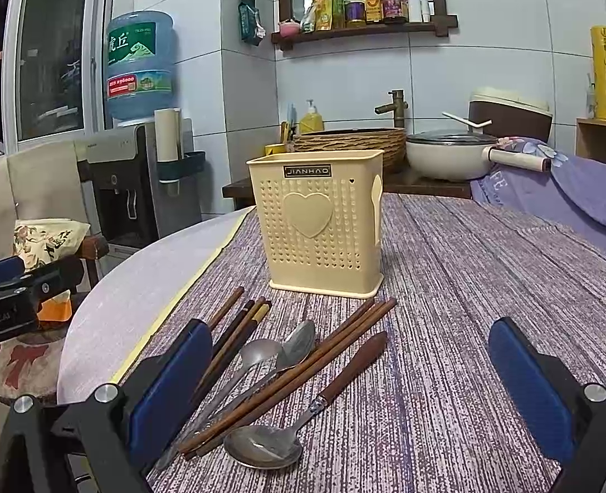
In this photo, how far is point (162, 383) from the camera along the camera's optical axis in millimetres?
81

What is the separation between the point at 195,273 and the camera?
482 mm

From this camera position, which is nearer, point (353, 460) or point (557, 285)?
point (353, 460)

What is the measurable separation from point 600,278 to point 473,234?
0.743ft

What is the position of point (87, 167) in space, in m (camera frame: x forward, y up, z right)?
(1.080, 0.272, -0.819)

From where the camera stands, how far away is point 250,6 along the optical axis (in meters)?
1.085

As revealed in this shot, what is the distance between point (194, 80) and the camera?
110.9 cm

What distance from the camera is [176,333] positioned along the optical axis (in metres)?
0.342

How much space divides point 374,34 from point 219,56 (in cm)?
62.4

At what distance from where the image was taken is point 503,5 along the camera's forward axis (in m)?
0.917

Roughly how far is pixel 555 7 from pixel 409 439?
152.7 centimetres

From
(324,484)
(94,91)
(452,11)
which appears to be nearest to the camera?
(324,484)

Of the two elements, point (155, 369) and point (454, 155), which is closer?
point (155, 369)

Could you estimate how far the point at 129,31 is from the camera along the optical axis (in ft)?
2.886

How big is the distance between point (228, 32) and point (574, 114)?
1373mm

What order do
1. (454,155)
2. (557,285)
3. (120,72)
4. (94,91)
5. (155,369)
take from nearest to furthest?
(155,369) < (557,285) < (454,155) < (120,72) < (94,91)

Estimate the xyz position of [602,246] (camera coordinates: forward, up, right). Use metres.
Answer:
(0.518, -0.015, 0.623)

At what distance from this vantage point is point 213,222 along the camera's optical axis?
71.7 centimetres

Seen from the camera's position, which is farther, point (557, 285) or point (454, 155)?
point (454, 155)

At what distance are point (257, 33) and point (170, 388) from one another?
4.325 ft

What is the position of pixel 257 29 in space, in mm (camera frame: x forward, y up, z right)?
(1098, 802, -198)

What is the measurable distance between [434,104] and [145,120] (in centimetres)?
107.1

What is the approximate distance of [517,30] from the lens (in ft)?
3.073
